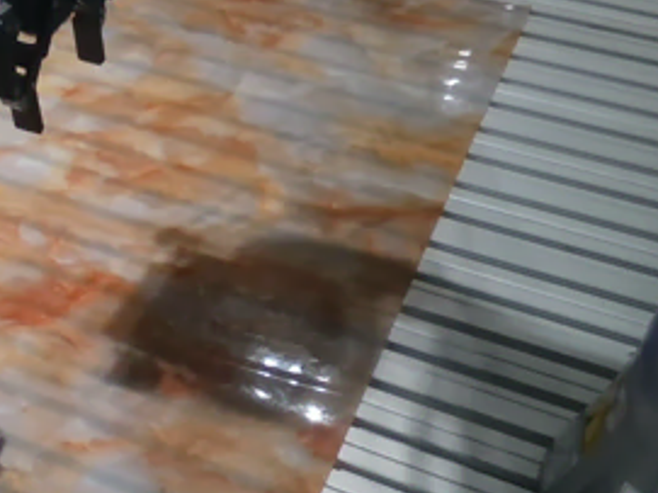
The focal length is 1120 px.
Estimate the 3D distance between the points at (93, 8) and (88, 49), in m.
0.05
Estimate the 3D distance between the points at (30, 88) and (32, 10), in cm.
5.3
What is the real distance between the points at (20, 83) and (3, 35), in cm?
4.9
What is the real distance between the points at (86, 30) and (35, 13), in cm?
9.4
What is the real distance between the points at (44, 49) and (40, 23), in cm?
1.8
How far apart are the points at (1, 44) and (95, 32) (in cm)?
12.7
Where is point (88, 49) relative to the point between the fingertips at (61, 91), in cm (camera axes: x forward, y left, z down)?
1.8, -1.8, -3.5
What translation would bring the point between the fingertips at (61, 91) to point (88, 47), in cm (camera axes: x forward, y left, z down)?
1.6, -1.8, -3.7
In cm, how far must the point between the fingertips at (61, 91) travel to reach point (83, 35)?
4.8
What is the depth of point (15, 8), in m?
0.74
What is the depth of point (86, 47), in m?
0.85
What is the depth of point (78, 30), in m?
0.85
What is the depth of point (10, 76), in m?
0.75
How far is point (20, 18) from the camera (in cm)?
74.5
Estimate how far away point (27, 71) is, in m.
0.77
